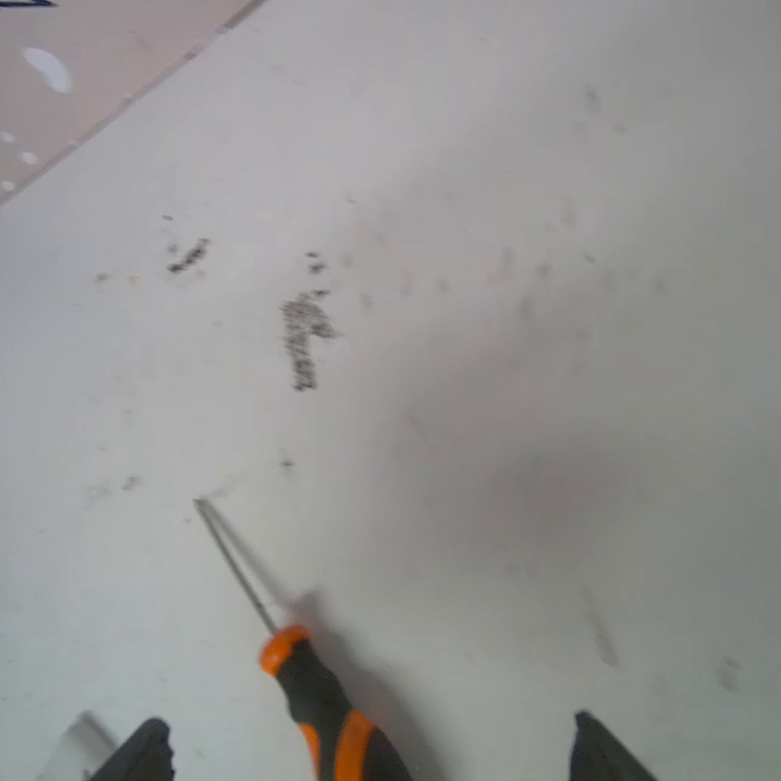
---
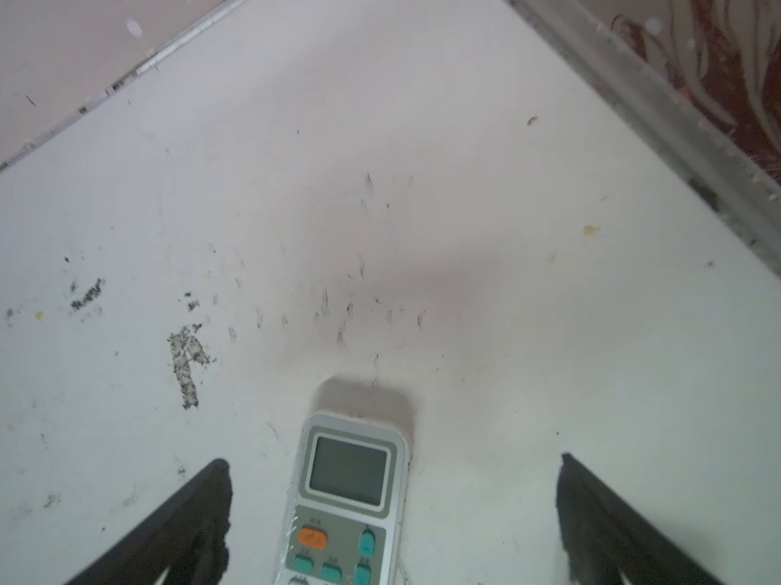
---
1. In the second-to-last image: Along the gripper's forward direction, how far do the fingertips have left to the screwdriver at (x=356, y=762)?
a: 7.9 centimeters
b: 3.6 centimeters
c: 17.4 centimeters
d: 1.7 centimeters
b
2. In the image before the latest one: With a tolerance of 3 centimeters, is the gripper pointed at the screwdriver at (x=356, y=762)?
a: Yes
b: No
b
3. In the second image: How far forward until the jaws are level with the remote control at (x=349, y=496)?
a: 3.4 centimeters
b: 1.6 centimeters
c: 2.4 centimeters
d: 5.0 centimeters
a
